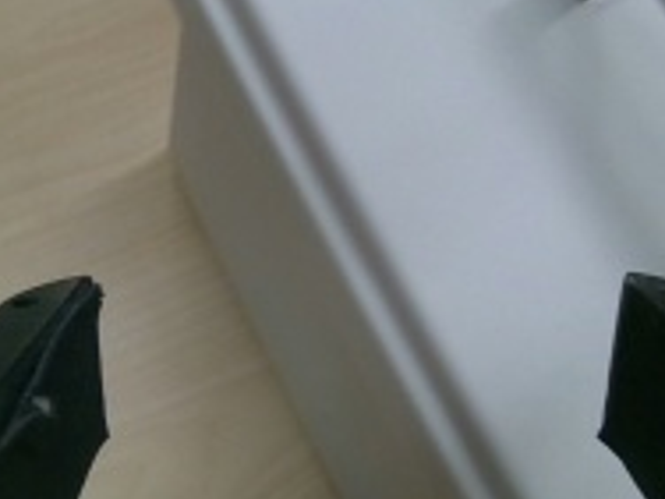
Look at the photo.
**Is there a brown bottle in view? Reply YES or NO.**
NO

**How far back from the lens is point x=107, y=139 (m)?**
0.301

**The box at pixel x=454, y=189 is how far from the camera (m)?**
0.169

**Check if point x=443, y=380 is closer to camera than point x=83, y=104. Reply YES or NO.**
YES

